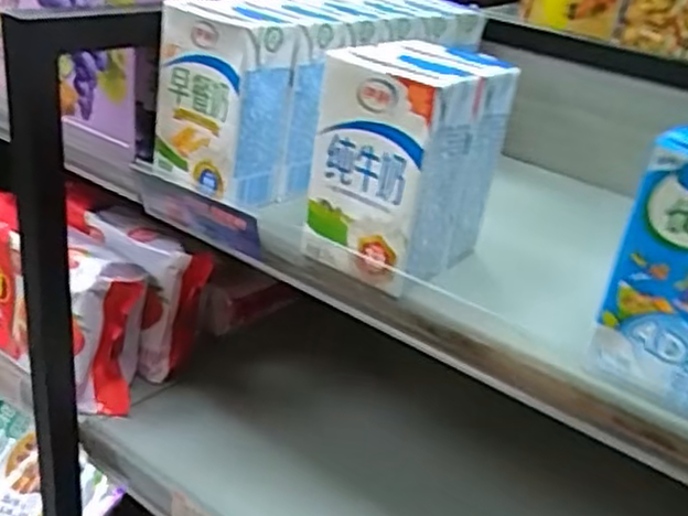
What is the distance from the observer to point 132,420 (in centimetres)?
54.2

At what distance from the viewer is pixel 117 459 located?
20.15 inches

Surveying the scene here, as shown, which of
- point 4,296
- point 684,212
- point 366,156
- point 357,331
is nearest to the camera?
point 684,212

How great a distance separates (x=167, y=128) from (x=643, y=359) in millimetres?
292

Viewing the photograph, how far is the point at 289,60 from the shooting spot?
0.437m

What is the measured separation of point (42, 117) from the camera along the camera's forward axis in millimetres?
432

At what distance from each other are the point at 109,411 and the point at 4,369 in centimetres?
8.8

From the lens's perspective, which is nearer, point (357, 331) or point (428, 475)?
point (428, 475)

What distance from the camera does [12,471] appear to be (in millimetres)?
658

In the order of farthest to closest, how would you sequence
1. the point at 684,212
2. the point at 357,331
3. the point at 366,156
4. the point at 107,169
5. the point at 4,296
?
the point at 357,331 → the point at 4,296 → the point at 107,169 → the point at 366,156 → the point at 684,212

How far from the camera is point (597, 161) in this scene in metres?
0.590

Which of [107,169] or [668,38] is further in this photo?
[668,38]

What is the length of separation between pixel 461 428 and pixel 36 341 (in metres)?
0.298

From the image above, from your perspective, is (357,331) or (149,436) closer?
(149,436)

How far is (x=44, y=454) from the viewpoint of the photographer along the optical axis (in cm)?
53.4

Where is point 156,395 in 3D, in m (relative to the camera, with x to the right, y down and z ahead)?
(-0.138, 0.101, 0.579)

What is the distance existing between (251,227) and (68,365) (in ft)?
0.541

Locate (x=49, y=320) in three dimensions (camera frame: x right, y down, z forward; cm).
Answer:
(-18.2, 3.9, 49.0)

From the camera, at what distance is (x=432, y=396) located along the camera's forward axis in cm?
59.5

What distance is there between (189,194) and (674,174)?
0.873 ft

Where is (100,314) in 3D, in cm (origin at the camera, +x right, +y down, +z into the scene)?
(-16.0, 3.7, 52.1)

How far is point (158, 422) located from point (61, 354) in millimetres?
86

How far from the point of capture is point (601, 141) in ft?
1.924
